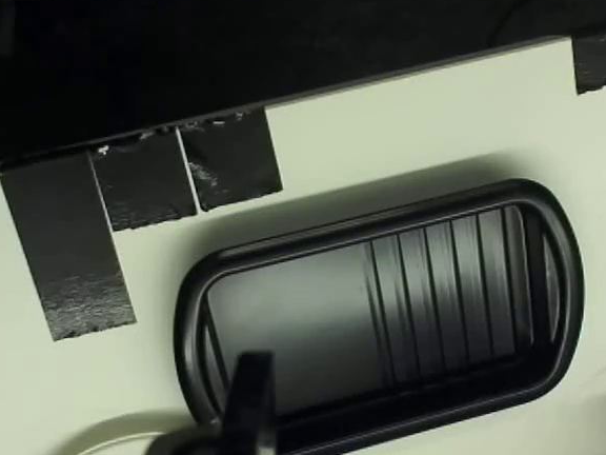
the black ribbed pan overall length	10.1 inches
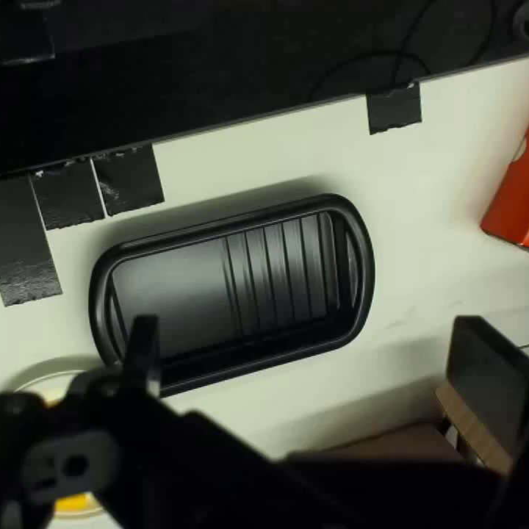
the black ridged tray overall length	10.1 inches
